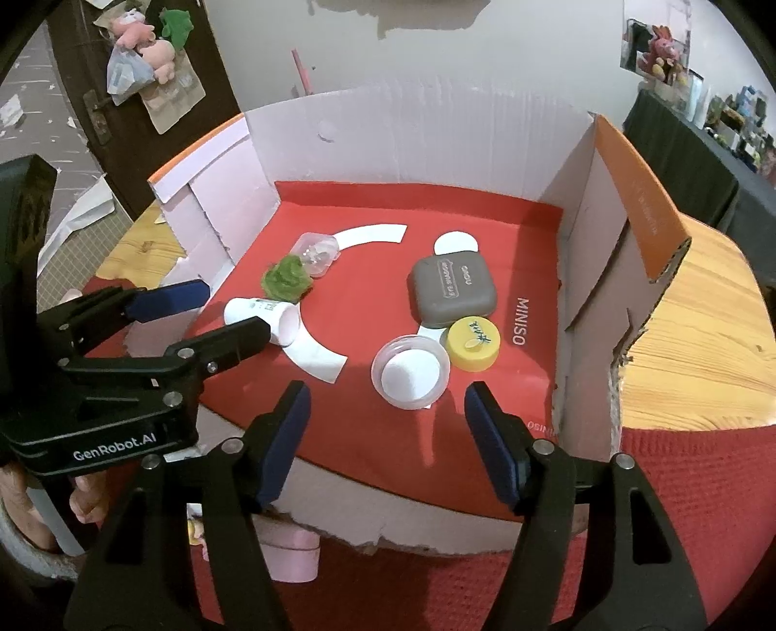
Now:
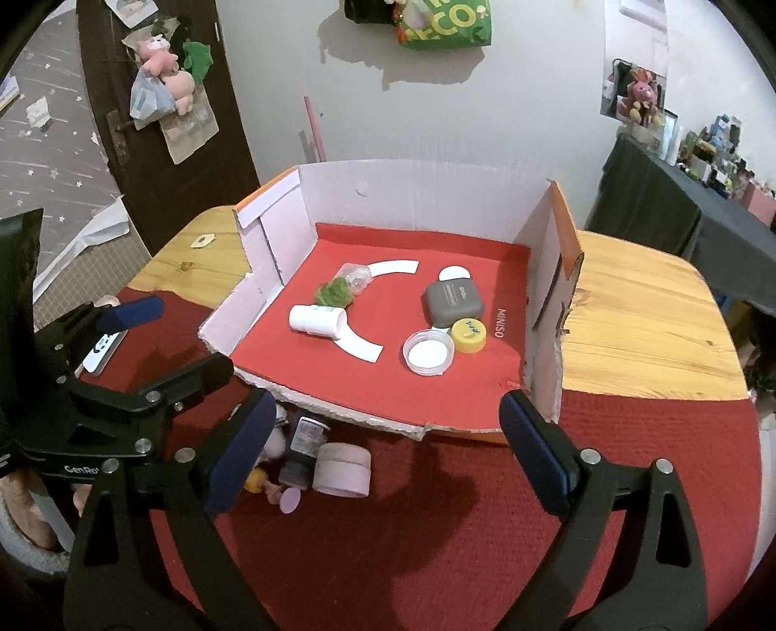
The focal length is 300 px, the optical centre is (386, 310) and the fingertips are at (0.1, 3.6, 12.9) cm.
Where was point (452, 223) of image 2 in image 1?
[452, 172]
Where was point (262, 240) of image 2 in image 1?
[197, 212]
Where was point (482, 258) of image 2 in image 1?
[495, 221]
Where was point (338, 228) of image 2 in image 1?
[302, 186]
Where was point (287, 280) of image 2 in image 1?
[239, 258]
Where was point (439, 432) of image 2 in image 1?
[400, 550]
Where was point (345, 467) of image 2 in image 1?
[279, 554]
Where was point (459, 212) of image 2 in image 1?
[460, 156]
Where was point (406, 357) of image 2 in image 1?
[379, 377]
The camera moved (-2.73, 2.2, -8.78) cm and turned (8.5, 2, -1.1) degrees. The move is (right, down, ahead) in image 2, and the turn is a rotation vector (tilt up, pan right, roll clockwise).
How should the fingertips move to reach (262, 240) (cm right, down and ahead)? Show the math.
Same point in image 1: (197, 212)
Lens distortion: too large to triangulate
Estimated depth: about 28.5 cm
Right of the camera: about -12.7 cm
Down from the camera: about -7.2 cm
Offset = (right, down, depth) - fingertips = (-12.7, -7.2, 28.5) - (0.1, 3.6, 12.9) = (-12.8, -10.8, 15.6) cm
If I closed now, would that point be between the fingertips? no
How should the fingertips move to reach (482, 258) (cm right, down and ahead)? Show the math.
Same point in image 1: (495, 221)
Lens distortion: too large to triangulate
Estimated depth: about 31.7 cm
Right of the camera: about 10.7 cm
Down from the camera: about -5.7 cm
Offset = (right, down, depth) - fingertips = (10.7, -5.7, 31.7) - (0.1, 3.6, 12.9) = (10.6, -9.3, 18.8) cm
If I closed now, would that point be between the fingertips? no
